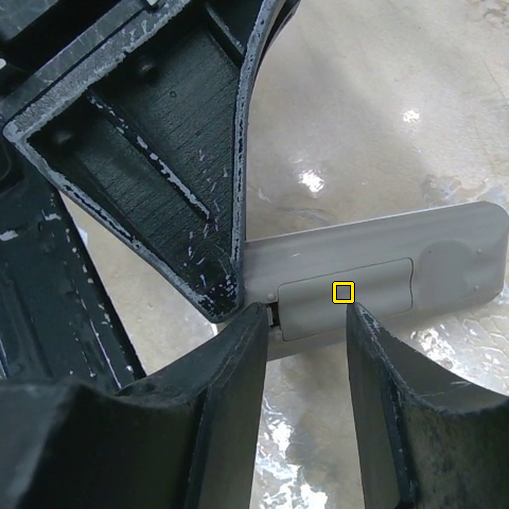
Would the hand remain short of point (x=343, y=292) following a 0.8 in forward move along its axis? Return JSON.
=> {"value": false}
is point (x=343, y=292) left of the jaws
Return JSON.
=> {"value": false}
